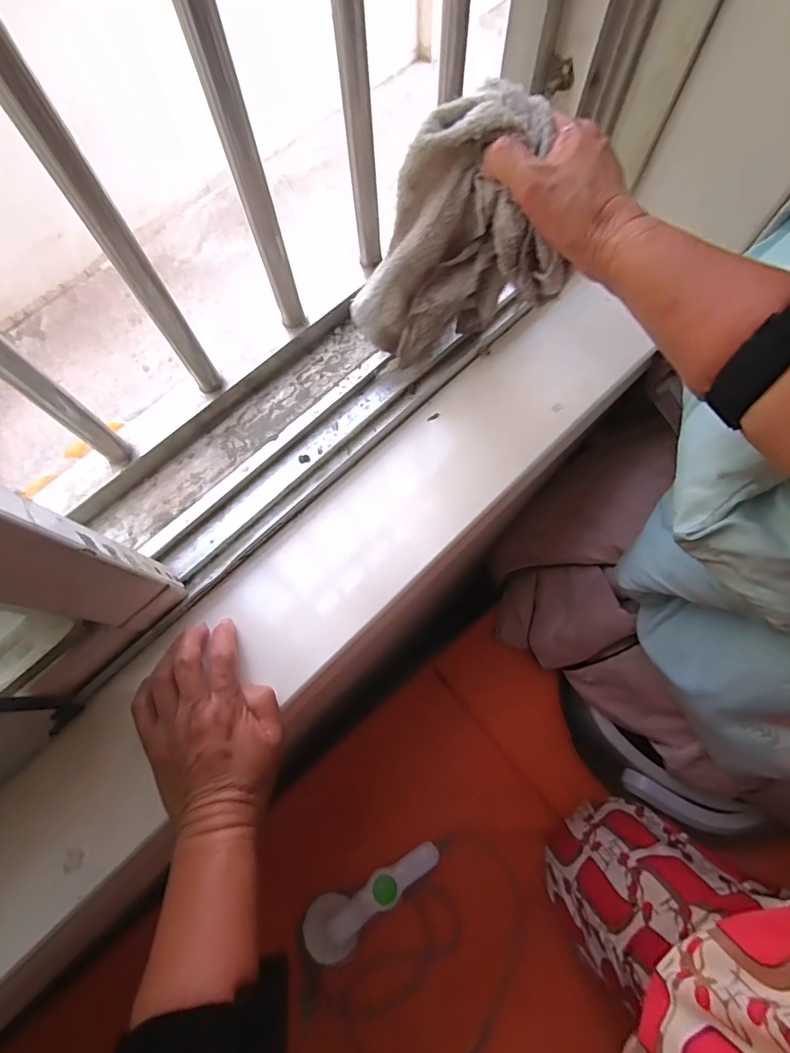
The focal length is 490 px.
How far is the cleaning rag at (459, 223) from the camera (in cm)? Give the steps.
Endpoints: (506, 80), (403, 369)
Real size ~ 23.6 cm
Size in the image = sqrt((506 - 403)**2 + (369 - 80)**2) = 307 px
Distance = focal length * real size / size in the image = 490 * 23.6 / 307 = 37.7 cm
